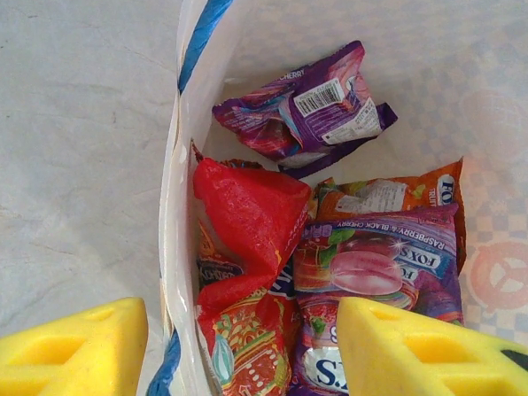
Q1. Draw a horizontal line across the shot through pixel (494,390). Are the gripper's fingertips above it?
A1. yes

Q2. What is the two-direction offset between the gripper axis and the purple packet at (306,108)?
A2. 5.1 cm right, 0.8 cm up

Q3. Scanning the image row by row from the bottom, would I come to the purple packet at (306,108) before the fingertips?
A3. no

